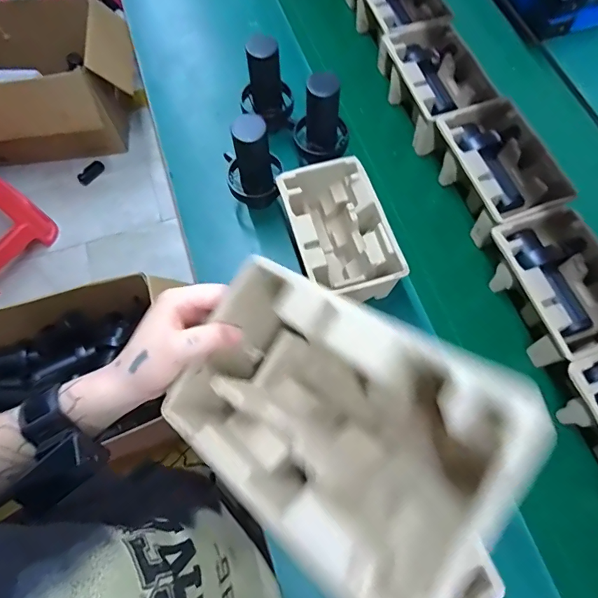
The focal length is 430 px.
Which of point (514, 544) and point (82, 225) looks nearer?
point (514, 544)

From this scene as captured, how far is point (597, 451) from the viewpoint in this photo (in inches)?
24.53

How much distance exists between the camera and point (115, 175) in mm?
1742

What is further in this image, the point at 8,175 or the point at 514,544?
the point at 8,175

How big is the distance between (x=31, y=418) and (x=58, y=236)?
1.52 metres

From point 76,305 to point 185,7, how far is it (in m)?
0.83

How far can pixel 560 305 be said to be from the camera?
60.8cm

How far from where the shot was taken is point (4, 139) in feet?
4.97

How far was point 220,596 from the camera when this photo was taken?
32.4 centimetres

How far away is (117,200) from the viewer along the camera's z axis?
1.72 m

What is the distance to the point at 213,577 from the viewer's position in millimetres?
326

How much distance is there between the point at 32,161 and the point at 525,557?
6.462 feet

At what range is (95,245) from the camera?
1.68 meters

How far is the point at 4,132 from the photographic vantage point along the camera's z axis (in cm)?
149.5

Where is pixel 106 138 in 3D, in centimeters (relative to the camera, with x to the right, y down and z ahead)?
(-71.2, -59.5, 159.6)

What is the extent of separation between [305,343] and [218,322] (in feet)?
0.25

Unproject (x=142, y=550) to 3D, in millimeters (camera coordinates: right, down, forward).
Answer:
(-96, 154, 264)

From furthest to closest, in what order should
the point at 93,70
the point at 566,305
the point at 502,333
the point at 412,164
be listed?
the point at 93,70
the point at 412,164
the point at 502,333
the point at 566,305

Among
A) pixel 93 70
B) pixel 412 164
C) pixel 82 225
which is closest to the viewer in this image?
pixel 412 164

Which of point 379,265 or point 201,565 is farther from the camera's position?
point 379,265

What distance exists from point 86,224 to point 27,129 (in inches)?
14.65

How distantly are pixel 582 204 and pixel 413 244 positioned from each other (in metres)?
0.99

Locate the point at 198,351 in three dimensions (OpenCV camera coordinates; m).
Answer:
(-0.075, 0.039, 0.322)
